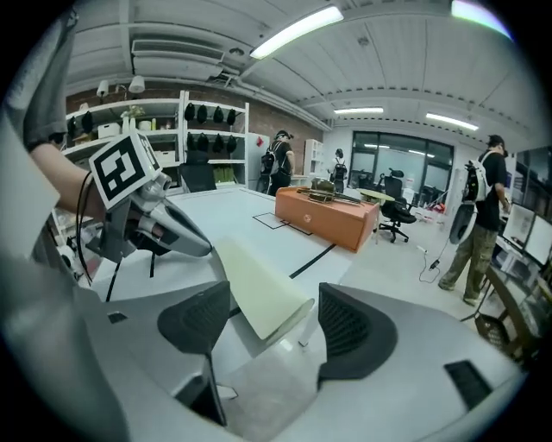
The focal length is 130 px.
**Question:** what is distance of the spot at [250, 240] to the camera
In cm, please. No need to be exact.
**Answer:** 26 centimetres

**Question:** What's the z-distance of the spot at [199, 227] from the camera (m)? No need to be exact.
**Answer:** 0.29 metres

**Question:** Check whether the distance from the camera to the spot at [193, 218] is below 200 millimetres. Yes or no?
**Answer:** no

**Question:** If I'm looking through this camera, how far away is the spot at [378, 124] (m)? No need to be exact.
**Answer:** 2.97 metres

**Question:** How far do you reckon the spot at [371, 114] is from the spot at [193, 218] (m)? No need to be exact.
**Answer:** 5.01 metres

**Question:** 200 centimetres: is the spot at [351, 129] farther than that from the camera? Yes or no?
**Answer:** yes

